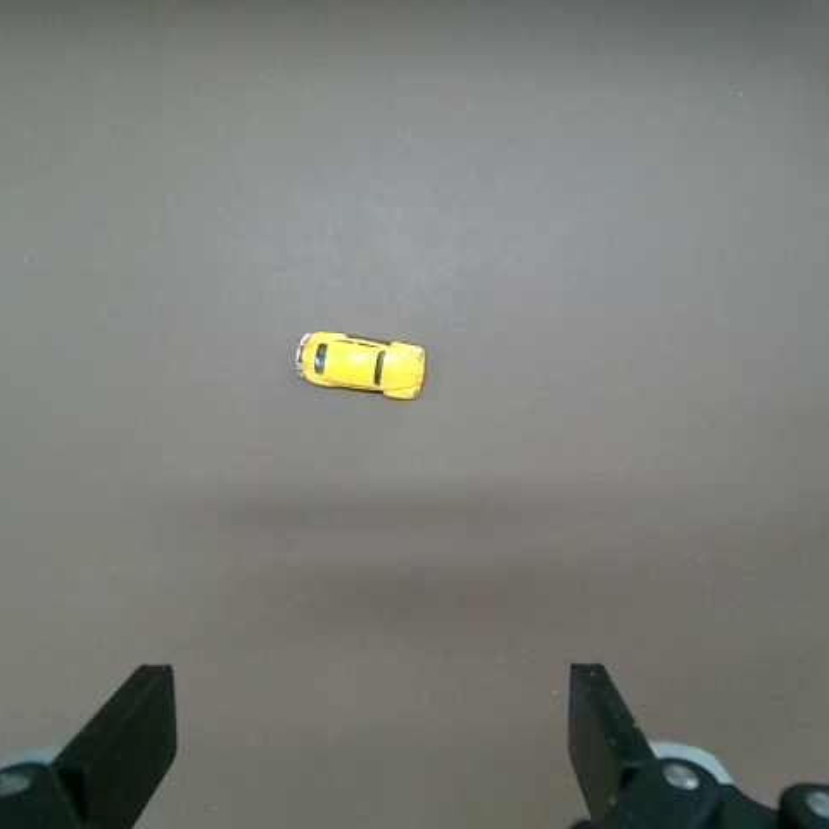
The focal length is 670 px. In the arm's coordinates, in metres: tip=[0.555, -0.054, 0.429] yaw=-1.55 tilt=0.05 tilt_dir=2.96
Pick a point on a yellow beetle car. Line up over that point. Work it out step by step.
Yellow beetle car: pixel (335, 361)
Going straight down, the gripper lands at: (410, 424)
Gap right in the picture ≈ -0.061 m
Gap up in the picture ≈ 0.058 m
Picture right, in the arm's axes = (cos(yaw), sin(yaw)) = (cos(-1.55), sin(-1.55)) = (0.021, -1.000)
Picture up, in the arm's axes = (-sin(yaw), cos(yaw)) = (1.000, 0.021)
Move = gap right · picture right + gap up · picture up = -0.061 · (0.021, -1.000) + 0.058 · (1.000, 0.021) = (0.057, 0.062) m
New position = tip + move = (0.555, -0.054) + (0.057, 0.062) = (0.612, 0.008) m
Length of the move = √(0.057² + 0.062²) = 0.084 m
Already lined up (within 0.02 m)? 0.084 ≥ 0.02, so no
